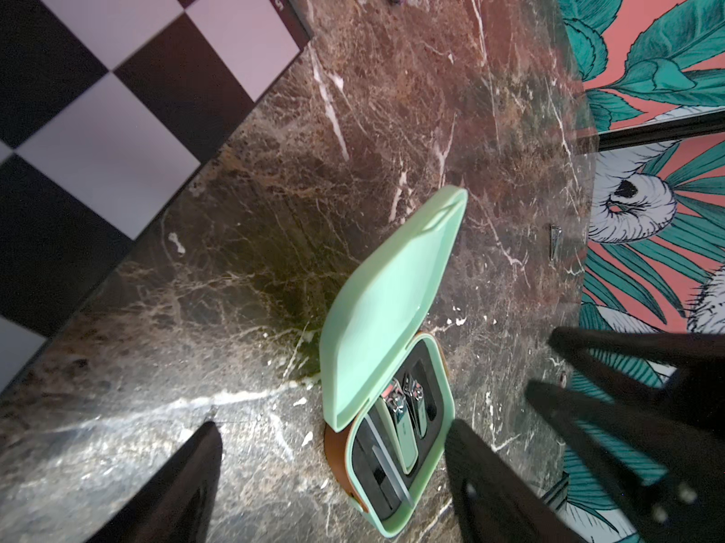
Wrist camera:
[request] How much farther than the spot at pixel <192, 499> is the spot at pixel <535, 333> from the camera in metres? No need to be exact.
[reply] 0.42
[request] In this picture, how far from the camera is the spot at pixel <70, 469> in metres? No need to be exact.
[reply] 0.10
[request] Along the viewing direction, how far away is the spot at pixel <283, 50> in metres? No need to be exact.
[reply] 0.12
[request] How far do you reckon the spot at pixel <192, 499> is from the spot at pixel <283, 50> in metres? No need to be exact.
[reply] 0.14
